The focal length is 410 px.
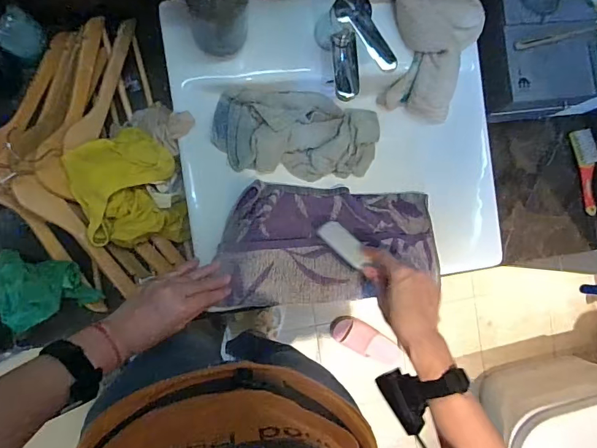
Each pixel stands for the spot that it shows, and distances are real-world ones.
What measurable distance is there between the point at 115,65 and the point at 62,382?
45.4 cm

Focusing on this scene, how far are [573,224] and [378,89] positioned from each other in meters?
0.472

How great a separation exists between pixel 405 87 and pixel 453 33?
9.5cm

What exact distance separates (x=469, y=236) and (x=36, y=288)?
2.152ft

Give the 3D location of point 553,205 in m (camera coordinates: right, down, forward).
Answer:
(0.484, -0.035, 0.767)

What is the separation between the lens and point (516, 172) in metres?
0.760

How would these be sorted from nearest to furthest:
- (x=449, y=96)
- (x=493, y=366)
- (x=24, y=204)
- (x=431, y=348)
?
(x=431, y=348)
(x=24, y=204)
(x=449, y=96)
(x=493, y=366)

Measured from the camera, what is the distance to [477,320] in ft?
4.578

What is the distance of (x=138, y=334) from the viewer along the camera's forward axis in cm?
47.4

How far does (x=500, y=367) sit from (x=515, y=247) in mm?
781

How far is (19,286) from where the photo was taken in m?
0.601

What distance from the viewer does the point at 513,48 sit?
63.0 centimetres

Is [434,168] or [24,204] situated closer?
[24,204]

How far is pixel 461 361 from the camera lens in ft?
4.593

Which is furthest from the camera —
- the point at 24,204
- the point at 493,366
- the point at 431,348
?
the point at 493,366

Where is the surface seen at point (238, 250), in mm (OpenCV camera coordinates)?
(-81, 38, 574)

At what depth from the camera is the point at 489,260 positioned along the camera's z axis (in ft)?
2.060

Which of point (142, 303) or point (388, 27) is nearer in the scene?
point (142, 303)

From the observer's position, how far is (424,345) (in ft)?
1.475

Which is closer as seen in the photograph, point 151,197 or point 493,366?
point 151,197

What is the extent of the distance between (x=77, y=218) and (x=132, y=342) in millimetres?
211

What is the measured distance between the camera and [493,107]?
67.0cm

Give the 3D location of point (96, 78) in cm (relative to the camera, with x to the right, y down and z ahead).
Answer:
(-29.0, -21.0, 61.9)
